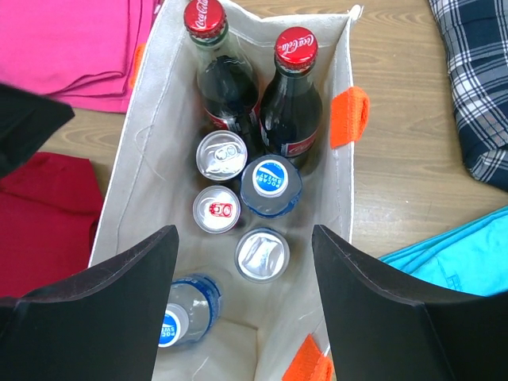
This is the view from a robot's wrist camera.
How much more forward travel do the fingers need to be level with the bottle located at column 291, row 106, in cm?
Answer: 13.3 cm.
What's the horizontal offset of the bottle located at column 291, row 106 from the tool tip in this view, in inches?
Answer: 1.4 in right.
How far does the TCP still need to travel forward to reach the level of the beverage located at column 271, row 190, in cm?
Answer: 8.7 cm.
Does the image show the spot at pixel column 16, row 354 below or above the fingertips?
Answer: Below.
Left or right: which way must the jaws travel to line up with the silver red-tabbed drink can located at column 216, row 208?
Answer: Left.
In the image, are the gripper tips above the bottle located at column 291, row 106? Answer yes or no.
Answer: No.
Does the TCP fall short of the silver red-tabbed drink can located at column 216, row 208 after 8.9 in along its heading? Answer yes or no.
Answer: No.
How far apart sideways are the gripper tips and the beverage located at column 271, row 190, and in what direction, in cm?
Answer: 1.9 cm right.
